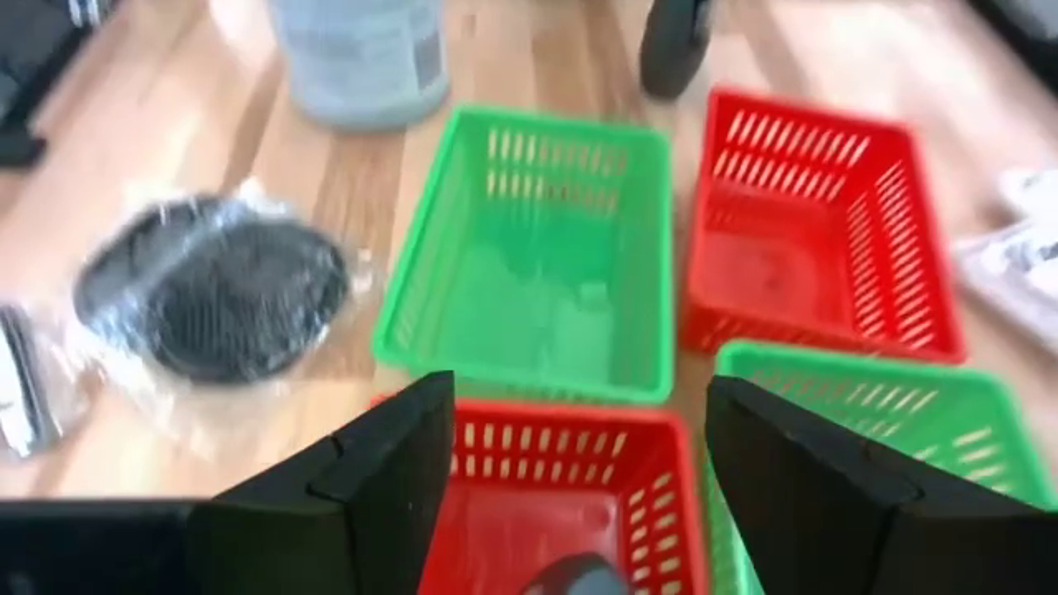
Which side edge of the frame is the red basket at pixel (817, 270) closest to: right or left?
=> Right.
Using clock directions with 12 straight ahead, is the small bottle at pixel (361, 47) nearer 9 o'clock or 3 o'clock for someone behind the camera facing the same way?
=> 9 o'clock.
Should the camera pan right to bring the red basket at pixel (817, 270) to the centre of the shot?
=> Yes.
